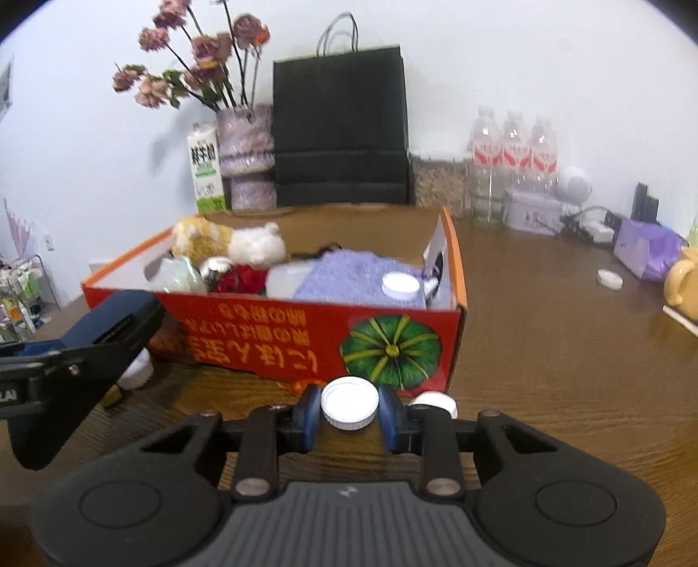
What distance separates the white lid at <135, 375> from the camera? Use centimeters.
Depth: 21.8 cm.
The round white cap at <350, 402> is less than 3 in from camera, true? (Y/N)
N
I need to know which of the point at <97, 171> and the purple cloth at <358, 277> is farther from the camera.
The point at <97, 171> is further away.
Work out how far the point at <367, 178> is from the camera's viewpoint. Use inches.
22.0 in from the camera.
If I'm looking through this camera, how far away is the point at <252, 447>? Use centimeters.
Estimated at 7.1 cm.
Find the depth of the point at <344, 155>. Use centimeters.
It's roughly 54.8 cm from the lens.
